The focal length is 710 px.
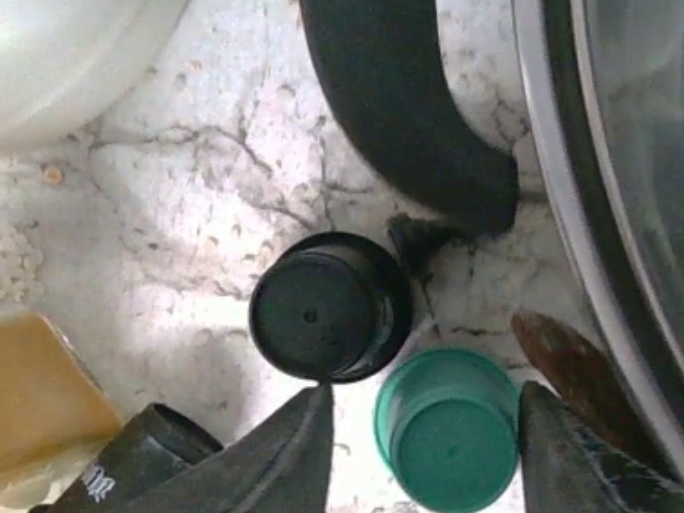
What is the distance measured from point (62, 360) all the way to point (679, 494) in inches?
5.81

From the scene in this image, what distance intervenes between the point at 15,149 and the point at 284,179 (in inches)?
2.45

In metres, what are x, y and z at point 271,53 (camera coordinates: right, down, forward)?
(-0.017, -0.051, 0.188)

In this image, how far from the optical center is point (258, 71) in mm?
189

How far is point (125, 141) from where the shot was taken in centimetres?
19.4

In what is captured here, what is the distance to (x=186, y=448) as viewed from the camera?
162 millimetres

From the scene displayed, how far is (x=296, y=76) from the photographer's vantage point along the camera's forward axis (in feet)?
0.613

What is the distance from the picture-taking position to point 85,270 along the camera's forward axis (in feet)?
0.637

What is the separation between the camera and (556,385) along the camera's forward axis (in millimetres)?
161

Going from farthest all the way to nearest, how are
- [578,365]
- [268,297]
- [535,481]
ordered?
[578,365]
[268,297]
[535,481]

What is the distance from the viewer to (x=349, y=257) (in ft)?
0.472

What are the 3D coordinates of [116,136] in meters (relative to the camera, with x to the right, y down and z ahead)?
(-0.057, -0.030, 0.195)

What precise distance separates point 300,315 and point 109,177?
0.082 metres

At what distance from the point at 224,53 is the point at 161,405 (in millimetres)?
90

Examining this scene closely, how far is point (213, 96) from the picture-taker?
19.1 centimetres

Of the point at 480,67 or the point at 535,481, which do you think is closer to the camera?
the point at 535,481

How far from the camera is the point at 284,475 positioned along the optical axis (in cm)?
10.0

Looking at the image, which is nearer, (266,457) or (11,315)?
(266,457)

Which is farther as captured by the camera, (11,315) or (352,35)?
(11,315)

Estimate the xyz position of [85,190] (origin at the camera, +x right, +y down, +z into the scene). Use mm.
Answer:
(-66, -17, 196)

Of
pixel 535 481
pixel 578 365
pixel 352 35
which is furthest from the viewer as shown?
pixel 578 365

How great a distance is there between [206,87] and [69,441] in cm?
9.2

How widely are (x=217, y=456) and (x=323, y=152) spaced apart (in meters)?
0.098
